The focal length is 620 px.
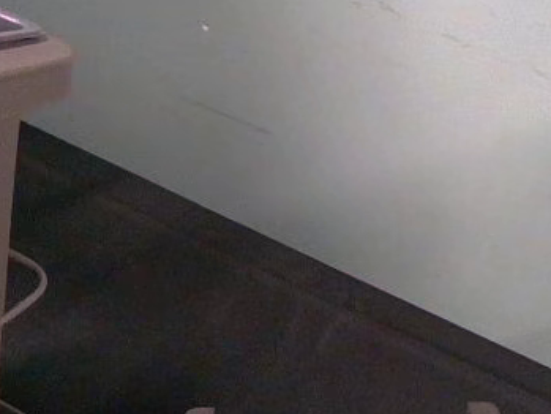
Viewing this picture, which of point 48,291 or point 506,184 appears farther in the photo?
point 506,184

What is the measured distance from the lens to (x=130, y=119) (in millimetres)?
792

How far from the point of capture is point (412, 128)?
26.47 inches

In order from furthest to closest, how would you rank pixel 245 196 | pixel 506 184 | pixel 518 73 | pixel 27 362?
pixel 245 196 > pixel 506 184 > pixel 518 73 > pixel 27 362

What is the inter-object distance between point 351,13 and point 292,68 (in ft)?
0.294

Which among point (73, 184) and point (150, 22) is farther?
point (150, 22)

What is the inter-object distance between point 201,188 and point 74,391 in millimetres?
519

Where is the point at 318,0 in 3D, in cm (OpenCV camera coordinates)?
(4.6, -21.9, 65.6)

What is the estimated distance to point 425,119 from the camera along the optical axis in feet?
2.178

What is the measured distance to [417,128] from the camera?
0.670m

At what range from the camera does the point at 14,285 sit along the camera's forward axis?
0.325 m

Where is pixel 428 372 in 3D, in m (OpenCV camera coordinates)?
(0.091, 0.097, 0.366)

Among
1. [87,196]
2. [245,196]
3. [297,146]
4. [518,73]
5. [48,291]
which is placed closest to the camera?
[48,291]

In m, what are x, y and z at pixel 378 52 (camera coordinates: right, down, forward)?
(0.110, -0.164, 0.655)

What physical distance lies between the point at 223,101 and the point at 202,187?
11.7 cm

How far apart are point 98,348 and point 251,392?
7.9 centimetres

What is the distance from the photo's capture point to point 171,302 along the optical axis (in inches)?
13.83

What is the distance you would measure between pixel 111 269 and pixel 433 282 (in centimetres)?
46.9

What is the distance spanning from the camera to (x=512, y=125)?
0.635 metres

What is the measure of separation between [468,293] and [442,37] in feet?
0.969

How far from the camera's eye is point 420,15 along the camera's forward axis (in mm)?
626

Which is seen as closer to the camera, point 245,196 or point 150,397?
point 150,397

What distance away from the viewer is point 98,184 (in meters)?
0.429
